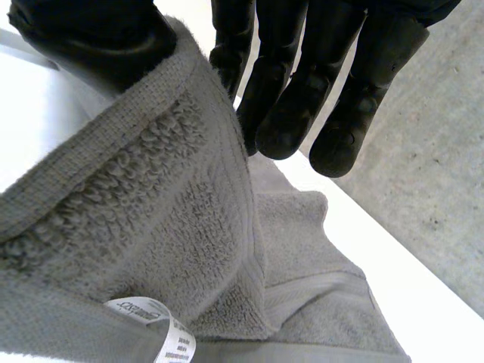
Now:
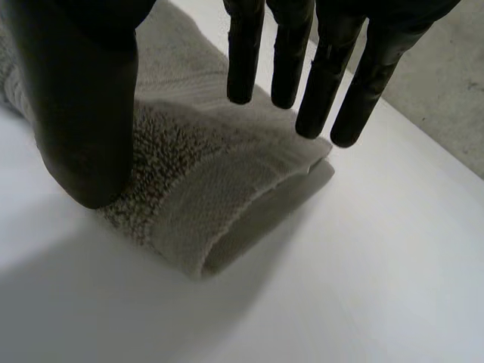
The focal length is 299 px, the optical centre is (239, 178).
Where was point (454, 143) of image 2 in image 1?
out of view
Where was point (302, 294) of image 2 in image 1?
out of view
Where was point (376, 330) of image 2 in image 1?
out of view
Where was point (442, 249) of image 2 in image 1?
out of view
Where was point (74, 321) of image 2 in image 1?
out of view
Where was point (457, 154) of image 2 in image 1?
out of view
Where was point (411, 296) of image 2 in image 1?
out of view
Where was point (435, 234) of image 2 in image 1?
out of view
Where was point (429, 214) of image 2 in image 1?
out of view
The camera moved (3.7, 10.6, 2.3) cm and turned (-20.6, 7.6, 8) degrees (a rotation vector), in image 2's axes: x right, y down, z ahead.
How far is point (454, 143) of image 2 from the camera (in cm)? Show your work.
In image 1: out of view, so can't triangulate
Depth by eye ≈ 55.7 cm
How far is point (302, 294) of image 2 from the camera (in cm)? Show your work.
In image 1: out of view, so can't triangulate
Depth by eye ≈ 21.3 cm
